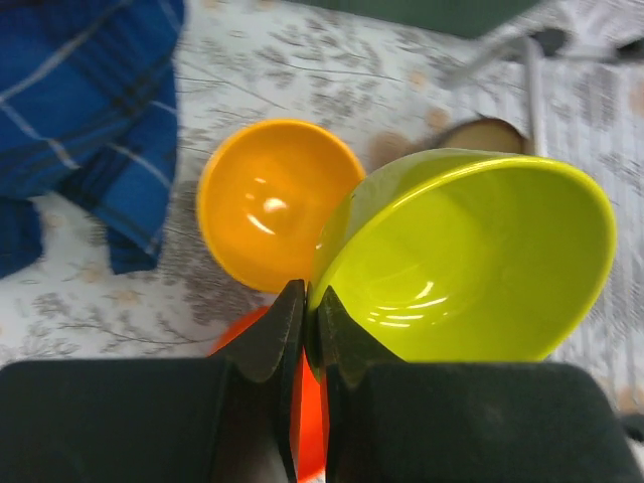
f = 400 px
(1) How far away does the surface at <419, 192> sit from the point where this was shot (millimetres)? Format: JSON
Solution: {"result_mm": 107}
(2) Work out how far the surface at <456, 155> is from the camera's viewpoint. In millimetres, please. Format: JSON
Solution: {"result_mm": 121}
(3) Distance of the surface at <456, 155> relative to the surface at <519, 288> (millimetres)? Format: JSON
Solution: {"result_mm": 81}
(4) What distance separates the surface at <450, 291> from the camera (millimetres)? Format: JSON
Solution: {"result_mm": 185}
(5) does the surface at <342, 247> exceed 200 mm in distance from the camera
Format: JSON
Solution: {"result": false}
(6) Identify the one closer to the camera: the surface at <199, 312> or the surface at <519, 288>. Format: JSON
Solution: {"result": "surface at <519, 288>"}
